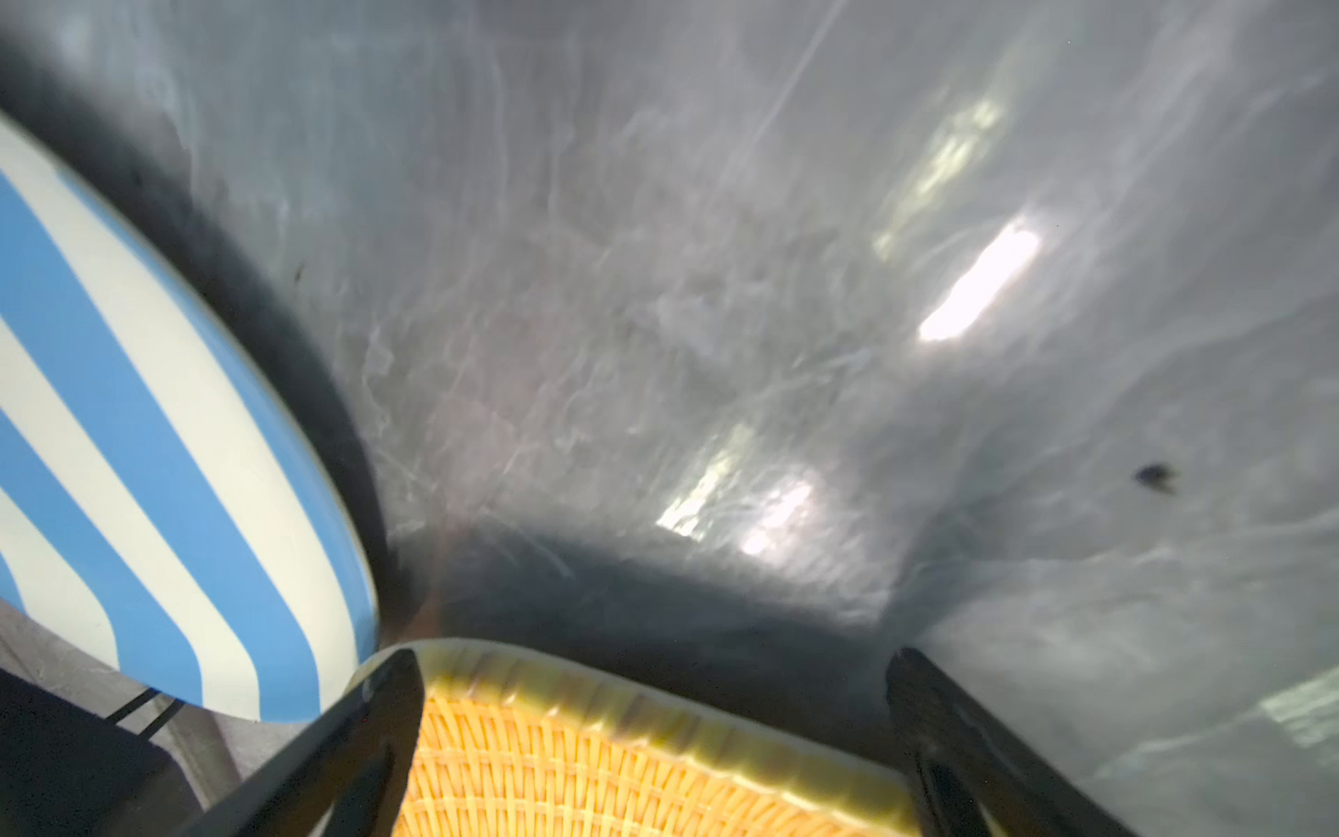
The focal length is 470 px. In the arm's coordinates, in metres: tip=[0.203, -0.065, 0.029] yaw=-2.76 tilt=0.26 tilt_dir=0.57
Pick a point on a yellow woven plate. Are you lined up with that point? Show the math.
Yellow woven plate: pixel (616, 761)
Where the gripper would land: (668, 592)
Offset right in the picture ≈ -0.006 m
Offset up in the picture ≈ -0.022 m
Picture right, in the arm's axes = (cos(yaw), sin(yaw)) = (cos(-2.76), sin(-2.76)) = (-0.928, -0.372)
Picture up, in the arm's axes = (-sin(yaw), cos(yaw)) = (0.372, -0.928)
Move = offset right · picture right + offset up · picture up = -0.006 · (-0.928, -0.372) + (-0.022) · (0.372, -0.928) = (-0.003, 0.023) m
Target = tip + move = (0.203, -0.065) + (-0.003, 0.023) = (0.200, -0.042) m
Distance to move = √((-0.003)² + 0.023²) = 0.023 m
Lined up (within 0.02 m)? 0.023 ≥ 0.02, so no
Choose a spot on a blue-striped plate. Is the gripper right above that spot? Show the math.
Blue-striped plate: pixel (145, 448)
Where the gripper would land: (668, 592)
Offset right in the picture ≈ -0.142 m
Offset up in the picture ≈ 0.019 m
Picture right, in the arm's axes = (cos(yaw), sin(yaw)) = (cos(-2.76), sin(-2.76)) = (-0.928, -0.372)
Picture up, in the arm's axes = (-sin(yaw), cos(yaw)) = (0.372, -0.928)
Move = offset right · picture right + offset up · picture up = -0.142 · (-0.928, -0.372) + 0.019 · (0.372, -0.928) = (0.139, 0.035) m
Target = tip + move = (0.203, -0.065) + (0.139, 0.035) = (0.342, -0.030) m
Distance to move = √(0.139² + 0.035²) = 0.143 m
Lined up (within 0.02 m)? 0.143 ≥ 0.02, so no
